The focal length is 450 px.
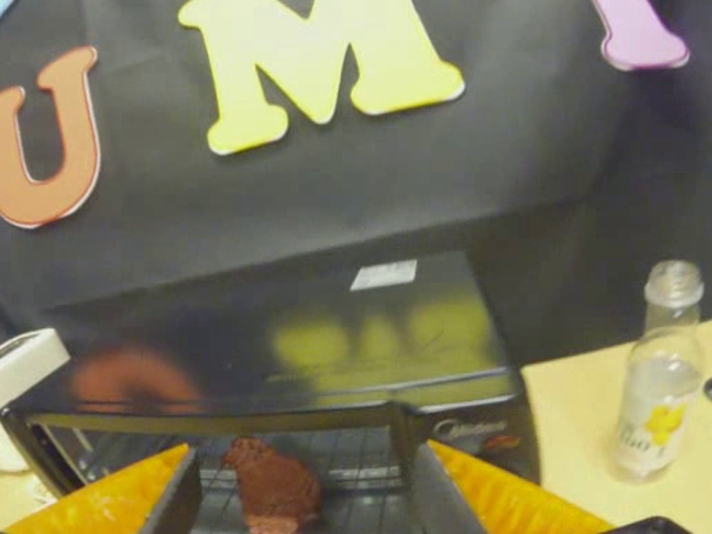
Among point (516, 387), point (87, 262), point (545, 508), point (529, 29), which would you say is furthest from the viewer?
point (87, 262)

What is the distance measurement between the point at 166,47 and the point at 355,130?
12.84 inches

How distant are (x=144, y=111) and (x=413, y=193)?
16.36 inches

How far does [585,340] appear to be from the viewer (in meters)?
0.59

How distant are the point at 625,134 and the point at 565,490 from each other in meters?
0.52

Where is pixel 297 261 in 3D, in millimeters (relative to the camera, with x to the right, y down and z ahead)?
(-80, -9, 608)

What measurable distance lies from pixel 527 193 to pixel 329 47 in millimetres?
352

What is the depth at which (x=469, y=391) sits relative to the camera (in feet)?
0.60

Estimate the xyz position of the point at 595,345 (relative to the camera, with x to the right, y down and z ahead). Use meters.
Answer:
(0.367, 0.129, 0.595)

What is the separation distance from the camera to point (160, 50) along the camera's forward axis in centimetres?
54.9

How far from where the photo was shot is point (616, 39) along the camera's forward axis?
0.49 meters

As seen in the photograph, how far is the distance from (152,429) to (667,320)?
0.33m

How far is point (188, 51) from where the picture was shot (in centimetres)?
55.3

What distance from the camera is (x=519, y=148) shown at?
0.55 m

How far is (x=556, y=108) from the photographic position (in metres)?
0.53

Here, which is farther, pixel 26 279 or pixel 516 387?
pixel 26 279

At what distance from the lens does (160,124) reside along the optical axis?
22.68 inches

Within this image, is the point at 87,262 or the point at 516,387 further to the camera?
the point at 87,262

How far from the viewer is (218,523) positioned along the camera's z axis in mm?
284

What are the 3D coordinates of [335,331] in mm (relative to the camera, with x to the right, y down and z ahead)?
(-12, 47, 280)

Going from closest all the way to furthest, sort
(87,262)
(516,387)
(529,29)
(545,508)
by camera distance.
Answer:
(545,508) < (516,387) < (529,29) < (87,262)

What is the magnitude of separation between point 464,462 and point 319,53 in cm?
59.4

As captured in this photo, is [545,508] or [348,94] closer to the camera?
[545,508]
